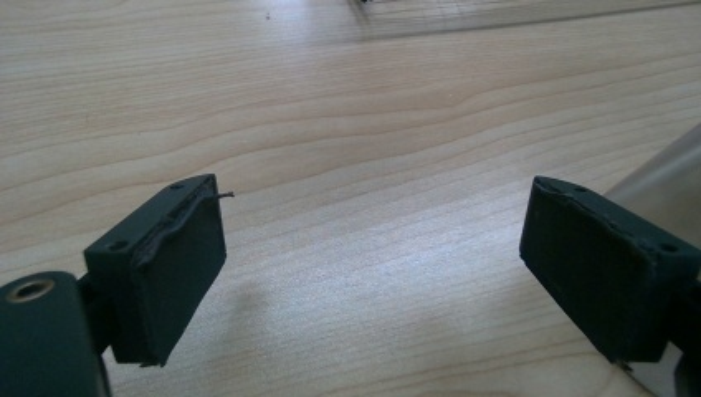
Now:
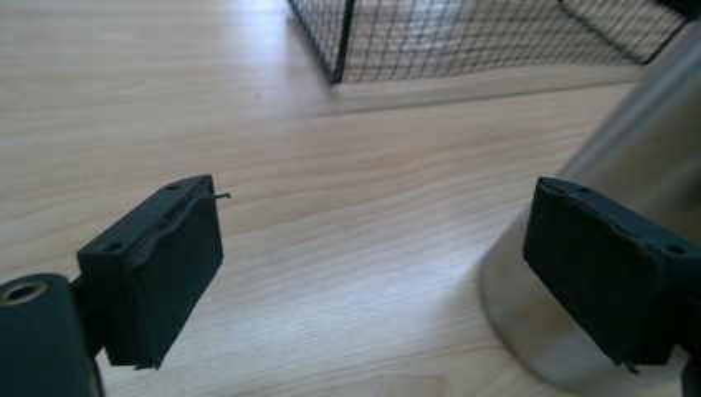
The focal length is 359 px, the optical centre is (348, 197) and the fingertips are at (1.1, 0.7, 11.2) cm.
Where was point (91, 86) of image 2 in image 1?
[59, 7]
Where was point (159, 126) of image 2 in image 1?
[143, 56]
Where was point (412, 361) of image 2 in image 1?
[477, 371]
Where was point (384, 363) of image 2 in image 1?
[439, 372]
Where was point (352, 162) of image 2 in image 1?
[390, 101]
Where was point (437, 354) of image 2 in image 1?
[510, 362]
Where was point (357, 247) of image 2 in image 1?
[399, 212]
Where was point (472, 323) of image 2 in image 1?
[555, 319]
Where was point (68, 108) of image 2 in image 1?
[29, 33]
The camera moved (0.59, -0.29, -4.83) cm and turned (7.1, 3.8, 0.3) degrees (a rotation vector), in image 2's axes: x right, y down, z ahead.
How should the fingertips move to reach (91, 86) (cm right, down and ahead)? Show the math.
Same point in image 1: (59, 7)
Lens distortion: small
With the camera's turn undone = (59, 7) rotated by (-7.1, -3.8, -0.3) degrees = (35, 53)
Disparity in x = 35 − 91 = -56 px
Pixels from centre = 35 − 348 = -313 px
Depth = (focal length × move right − pixels from centre × move ahead) / disparity = (359 × 0.59 − (-313) × (-4.83)) / (-56) = (211.81 − 1511.79) / (-56) = -1299.98 / (-56) = 23.2 cm
Right of the camera ≈ -16.8 cm
Down from the camera ≈ -7.3 cm
Offset = (right, down, depth) − fingertips = (-16.8, -7.3, 23.2) − (1.1, 0.7, 11.2) = (-17.9, -8.0, 12.0) cm
Between the fingers? no
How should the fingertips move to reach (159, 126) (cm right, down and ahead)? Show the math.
Same point in image 1: (143, 56)
Lens distortion: small
With the camera's turn undone = (143, 56) rotated by (-7.1, -3.8, -0.3) degrees = (119, 102)
Disparity in x = 119 − 159 = -40 px
Pixels from centre = 119 − 348 = -229 px
Depth = (focal length × move right − pixels from centre × move ahead) / disparity = (359 × 0.59 − (-229) × (-4.83)) / (-40) = (211.81 − 1106.07) / (-40) = -894.26 / (-40) = 22.4 cm
Right of the camera = (x − centre x) × depth / focal length = (159 − 348) × 22.4 / 359 = -11.8 cm
Down from the camera = (y − centre y) × depth / focal length = (126 − 197) × 22.4 / 359 = -4.4 cm
Offset = (right, down, depth) − fingertips = (-11.8, -4.4, 22.4) − (1.1, 0.7, 11.2) = (-12.9, -5.1, 11.2) cm
Between the fingers? no
